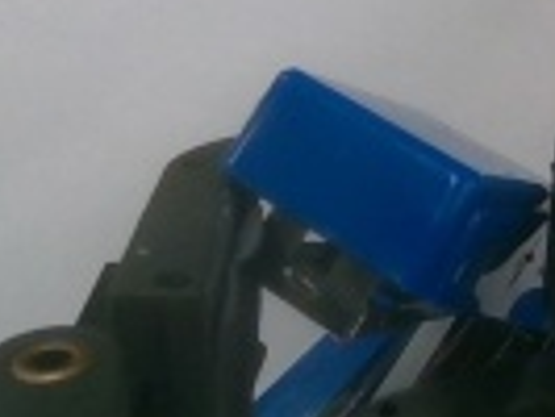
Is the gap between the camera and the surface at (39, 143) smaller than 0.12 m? No.
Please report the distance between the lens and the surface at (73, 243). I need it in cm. Approximately 21.3 cm.
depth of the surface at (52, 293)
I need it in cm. Approximately 20.4 cm.
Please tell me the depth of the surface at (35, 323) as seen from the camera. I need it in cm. Approximately 19.8 cm.
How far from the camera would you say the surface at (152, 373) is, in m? Approximately 0.073 m.
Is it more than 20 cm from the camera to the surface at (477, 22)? Yes.
